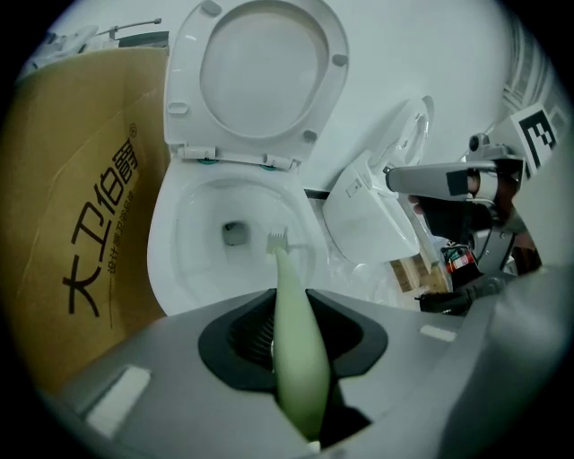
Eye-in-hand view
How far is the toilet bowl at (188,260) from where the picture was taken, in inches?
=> 9.5 inches or so.
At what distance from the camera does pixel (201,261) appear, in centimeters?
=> Looks like 27.7 centimeters.
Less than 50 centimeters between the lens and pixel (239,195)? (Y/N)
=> Y
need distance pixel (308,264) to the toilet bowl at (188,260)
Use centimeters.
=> About 25.5 centimeters.
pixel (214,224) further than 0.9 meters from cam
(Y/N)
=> N
